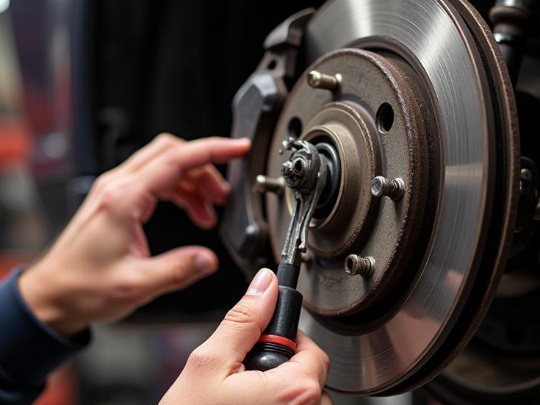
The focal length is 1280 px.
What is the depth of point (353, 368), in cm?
86.5
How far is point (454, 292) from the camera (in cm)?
77.1
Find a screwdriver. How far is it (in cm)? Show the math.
Location: (292, 252)
Edges: (271, 367), (310, 143)
Size in pixels = √((310 - 271)² + (367 - 143)²) = 227 px
Real size ≈ 14.6 cm
Depth = focal length · real size / size in pixels = 1280 · 14.6 / 227 = 82.3 cm
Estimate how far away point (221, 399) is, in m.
0.760
